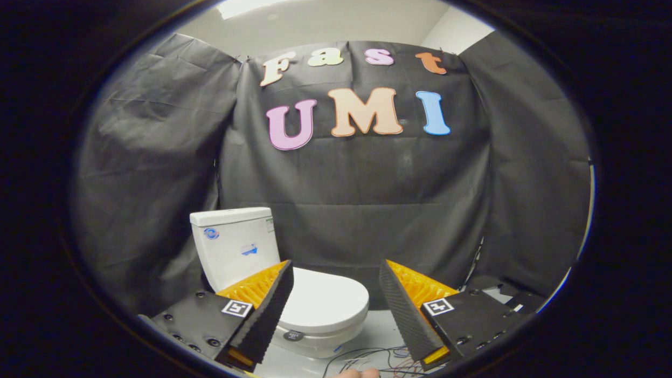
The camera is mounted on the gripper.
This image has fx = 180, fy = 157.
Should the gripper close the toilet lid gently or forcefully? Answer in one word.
Gently

how far is the spot at (x=449, y=244) from the spot at (x=281, y=217) in real life
approximately 89.5 centimeters

I'm wondering how far the spot at (x=396, y=200) is from the pale floor at (x=379, y=323).
approximately 71.8 centimeters

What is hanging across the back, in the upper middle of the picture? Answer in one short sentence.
Colourful letters spelling "Fast UMI" are hanging on black cloth.

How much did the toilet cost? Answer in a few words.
Can't tell from the photo.

how far between the spot at (x=467, y=147) and the spot at (x=261, y=137)
approximately 112.6 centimeters

Taking depth into account, what's the distance between the spot at (x=461, y=199) and the spot at (x=463, y=116)?
approximately 53.6 centimeters

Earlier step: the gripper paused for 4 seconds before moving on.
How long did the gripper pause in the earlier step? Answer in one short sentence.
It paused for 4 seconds.

